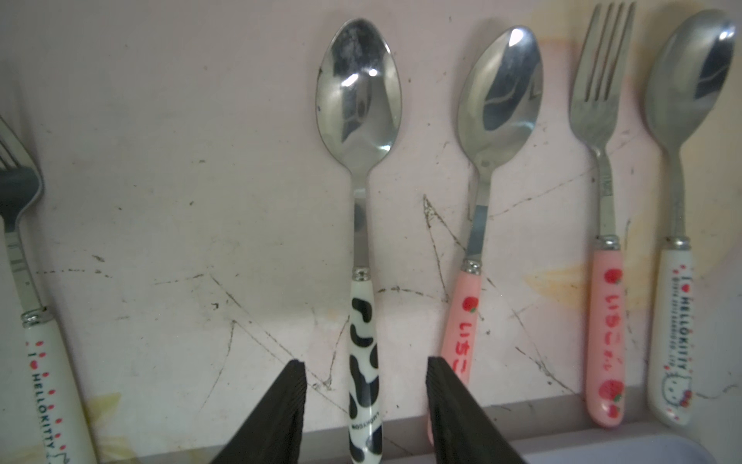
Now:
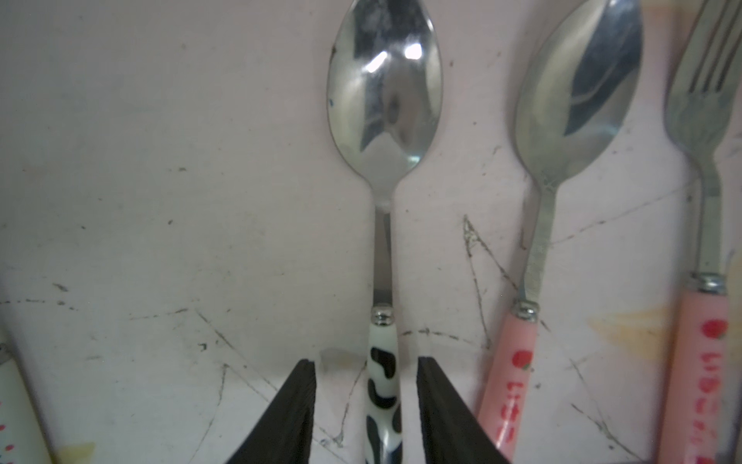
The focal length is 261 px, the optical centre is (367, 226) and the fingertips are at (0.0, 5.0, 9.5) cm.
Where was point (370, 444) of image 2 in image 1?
[353, 380]
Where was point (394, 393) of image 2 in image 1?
[371, 334]
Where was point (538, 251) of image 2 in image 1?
[480, 221]
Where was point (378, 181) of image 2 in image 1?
[356, 168]
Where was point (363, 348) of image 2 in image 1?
[347, 304]
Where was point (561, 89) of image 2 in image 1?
[485, 97]
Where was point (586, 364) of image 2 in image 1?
[524, 313]
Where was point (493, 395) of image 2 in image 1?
[449, 335]
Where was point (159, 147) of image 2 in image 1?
[182, 144]
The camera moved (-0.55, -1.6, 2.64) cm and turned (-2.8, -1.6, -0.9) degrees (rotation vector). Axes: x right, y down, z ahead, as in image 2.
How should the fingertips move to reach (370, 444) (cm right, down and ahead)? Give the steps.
In image 1: (353, 380)
Lens distortion: small
Corrected for the turn = (353, 380) rotated by (2.8, 1.6, 0.9) degrees = (358, 363)
Shift in y = 363 - 444 = -81 px
Pixels from centre = 363 - 226 = 137 px
Depth = (focal length · move down - pixels from centre · move ahead) / shift = (261 · (-1.6) - 137 · 2.64) / (-81) = (-417.6 - 361.68) / (-81) = -779.28 / (-81) = 9.6 cm
Right of the camera ≈ 0.1 cm
Down from the camera ≈ 7.5 cm
Offset = (right, down, depth) - fingertips = (0.1, 7.5, 9.6) - (0.0, 5.0, 9.5) = (0.1, 2.5, 0.1) cm
Between the fingers? no
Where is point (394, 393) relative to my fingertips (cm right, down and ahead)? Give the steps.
In image 1: (371, 334)
Lens distortion: small
Corrected for the turn = (371, 334) rotated by (2.8, 1.6, 0.9) degrees = (377, 320)
Shift in y = 320 - 393 = -73 px
Pixels from centre = 320 - 226 = 94 px
Depth = (focal length · move down - pixels from centre · move ahead) / shift = (261 · (-1.6) - 94 · 2.64) / (-73) = (-417.6 - 248.16) / (-73) = -665.76 / (-73) = 9.1 cm
Right of the camera ≈ 1.0 cm
Down from the camera ≈ 5.5 cm
Offset = (right, down, depth) - fingertips = (1.0, 5.5, 9.1) - (0.0, 5.0, 9.5) = (1.0, 0.5, -0.4) cm
Between the fingers? yes
